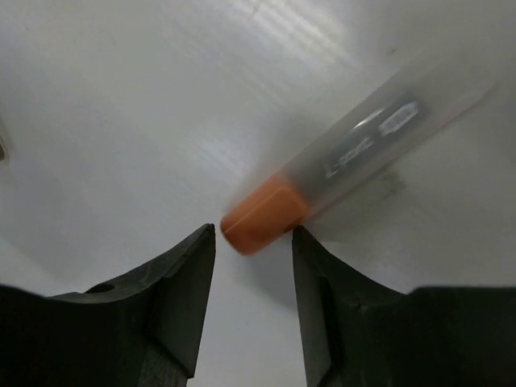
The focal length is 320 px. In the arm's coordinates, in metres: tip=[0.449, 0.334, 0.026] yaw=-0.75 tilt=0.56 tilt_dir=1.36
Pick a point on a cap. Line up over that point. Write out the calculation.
Cap: at (275, 209)
Where the gripper would land: (252, 231)
Offset right in the picture ~ 0.015 m
Offset up in the picture ~ 0.021 m
Picture right, in the arm's axes = (cos(yaw), sin(yaw)) = (cos(-0.75), sin(-0.75)) = (0.732, -0.682)
Picture up, in the arm's axes = (-sin(yaw), cos(yaw)) = (0.682, 0.732)
Move = offset right * picture right + offset up * picture up = 0.015 * (0.732, -0.682) + 0.021 * (0.682, 0.732) = (0.025, 0.005) m
Goal = tip + move = (0.449, 0.334) + (0.025, 0.005) = (0.474, 0.339) m
Distance to move = sqrt(0.025**2 + 0.005**2) = 0.025 m
Lined up before the move (within 0.02 m)? 0.025 >= 0.02, so no
